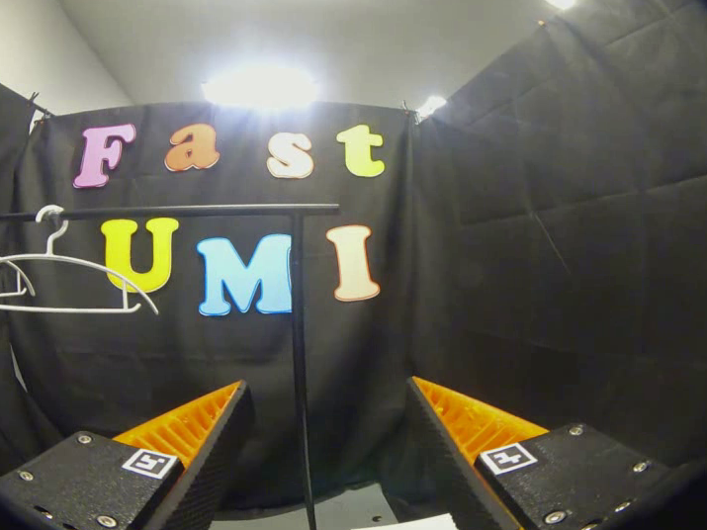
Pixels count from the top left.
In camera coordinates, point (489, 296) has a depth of 86.2 centimeters.
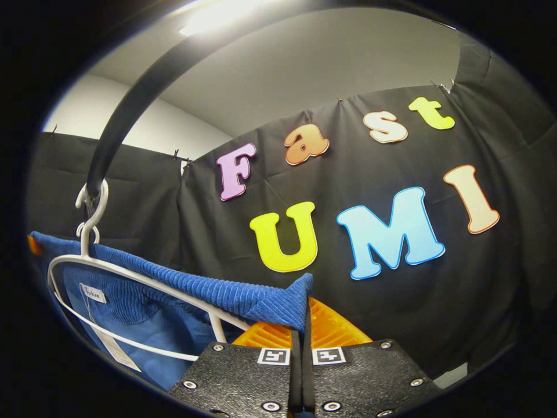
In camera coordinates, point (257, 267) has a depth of 81.8 centimeters.
